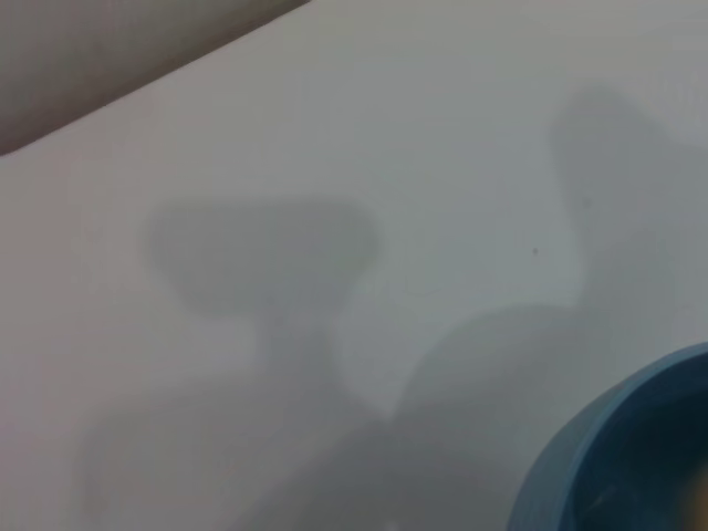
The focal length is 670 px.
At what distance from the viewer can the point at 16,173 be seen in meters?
0.322

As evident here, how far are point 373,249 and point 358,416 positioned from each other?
77mm

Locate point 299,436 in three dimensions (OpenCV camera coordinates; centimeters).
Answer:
(-2.0, 7.0, 28.2)

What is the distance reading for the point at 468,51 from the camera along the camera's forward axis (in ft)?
1.165

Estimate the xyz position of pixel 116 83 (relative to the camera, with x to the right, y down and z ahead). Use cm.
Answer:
(-12.9, -10.4, 38.1)

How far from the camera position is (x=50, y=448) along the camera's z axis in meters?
0.276

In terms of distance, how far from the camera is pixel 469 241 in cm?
31.6

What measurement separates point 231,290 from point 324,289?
42 mm

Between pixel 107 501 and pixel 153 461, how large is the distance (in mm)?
22

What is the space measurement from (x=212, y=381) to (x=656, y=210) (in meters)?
0.221

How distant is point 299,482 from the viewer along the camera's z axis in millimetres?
275

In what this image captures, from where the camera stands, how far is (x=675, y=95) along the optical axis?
349mm

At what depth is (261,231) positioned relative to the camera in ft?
1.031

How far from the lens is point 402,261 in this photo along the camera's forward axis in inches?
12.26
